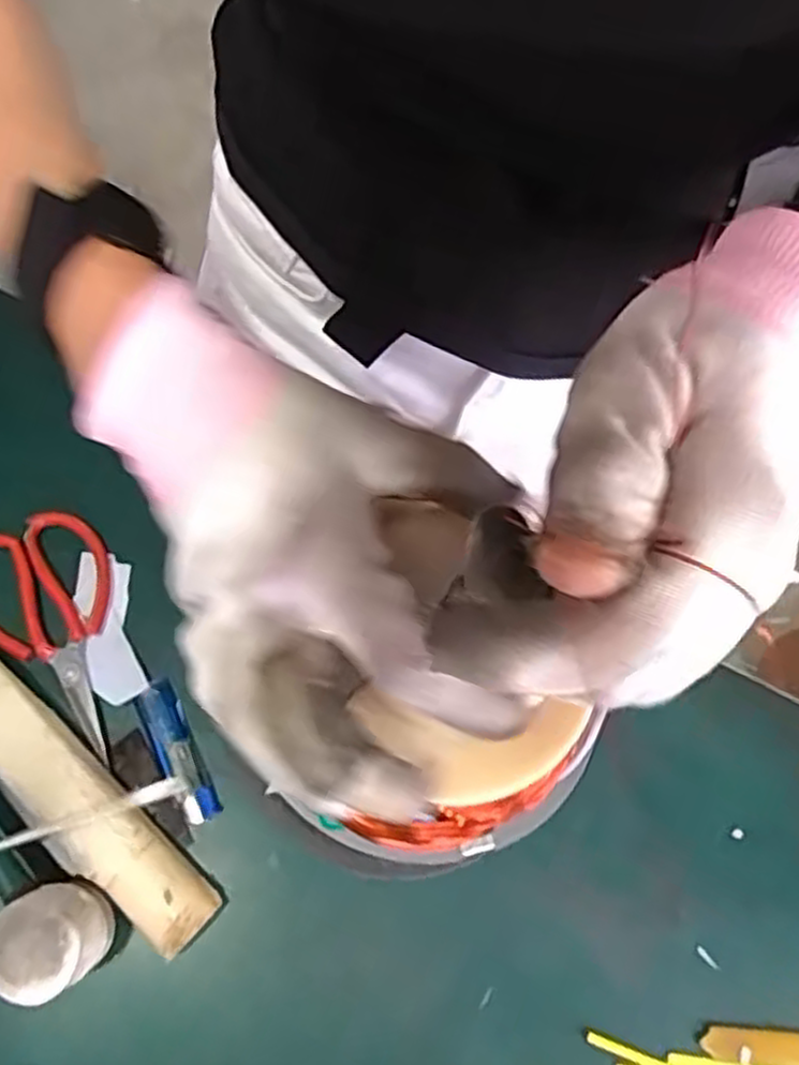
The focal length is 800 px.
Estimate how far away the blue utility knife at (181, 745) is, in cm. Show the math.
Edge pixels: (149, 684), (203, 822)
Real size across the line of sight: about 8.6 cm
Apparent size = sqrt((203 - 149)^2 + (822 - 684)^2) = 148 px
Distance = focal length * real size / apparent size = 800 * 8.6 / 148 = 46.5 cm
